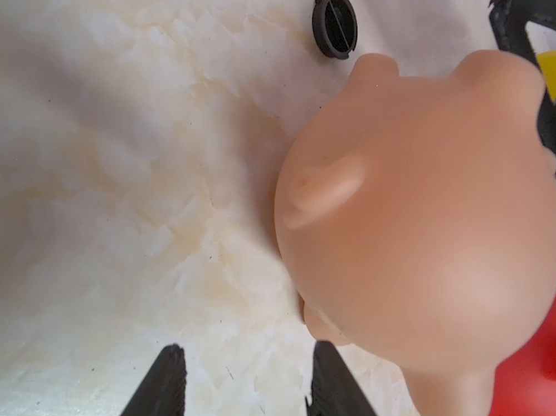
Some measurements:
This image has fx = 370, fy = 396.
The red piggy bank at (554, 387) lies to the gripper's right.
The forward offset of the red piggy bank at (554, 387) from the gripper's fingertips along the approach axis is 0.06 m.
